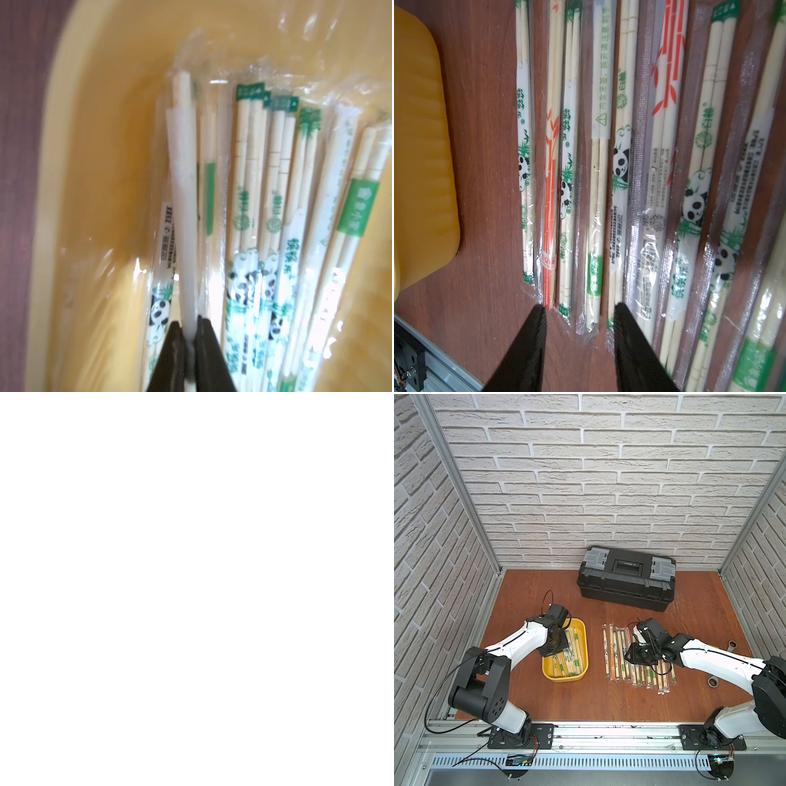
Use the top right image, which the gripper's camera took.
How far is the yellow storage box at x=413, y=143 from the end effector fingertips?
A: 0.116 meters
B: 0.172 meters
=> B: 0.172 meters
